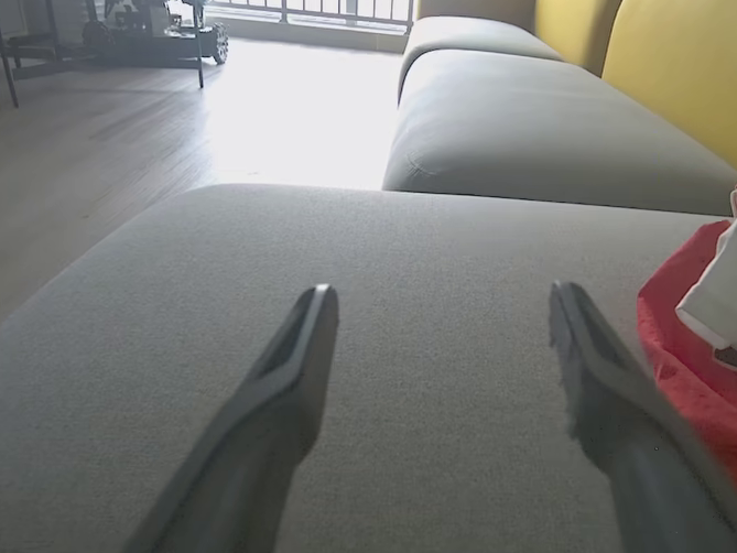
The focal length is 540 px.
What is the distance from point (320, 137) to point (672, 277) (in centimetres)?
179.6

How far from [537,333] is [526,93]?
89.5 cm

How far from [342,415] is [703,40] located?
115.1 centimetres

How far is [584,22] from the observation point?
5.814 ft

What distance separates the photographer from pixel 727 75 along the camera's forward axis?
0.913 metres

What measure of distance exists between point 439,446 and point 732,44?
1.038 m

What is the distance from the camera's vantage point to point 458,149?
770 millimetres

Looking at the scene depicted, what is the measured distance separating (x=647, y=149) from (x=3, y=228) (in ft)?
4.362

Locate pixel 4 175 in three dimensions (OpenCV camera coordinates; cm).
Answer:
(-96.0, -27.0, 153.4)

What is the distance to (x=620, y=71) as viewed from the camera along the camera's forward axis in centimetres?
145.4

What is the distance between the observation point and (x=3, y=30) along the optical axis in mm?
2511

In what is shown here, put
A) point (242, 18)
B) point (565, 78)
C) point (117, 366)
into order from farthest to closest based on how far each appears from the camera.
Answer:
point (242, 18)
point (565, 78)
point (117, 366)

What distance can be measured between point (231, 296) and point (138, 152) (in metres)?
1.547

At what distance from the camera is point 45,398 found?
1.025ft

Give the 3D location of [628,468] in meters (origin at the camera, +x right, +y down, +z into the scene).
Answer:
(0.035, 0.026, 0.069)

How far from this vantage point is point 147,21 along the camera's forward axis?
2.842 m

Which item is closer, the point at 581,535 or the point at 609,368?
the point at 609,368

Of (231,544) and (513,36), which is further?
(513,36)

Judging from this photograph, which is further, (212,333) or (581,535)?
(212,333)

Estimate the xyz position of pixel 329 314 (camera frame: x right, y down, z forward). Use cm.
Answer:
(-0.7, 0.7, 10.1)

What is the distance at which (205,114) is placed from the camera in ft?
7.033

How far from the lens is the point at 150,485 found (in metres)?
0.262

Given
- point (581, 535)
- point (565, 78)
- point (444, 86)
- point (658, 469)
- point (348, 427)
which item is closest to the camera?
point (658, 469)
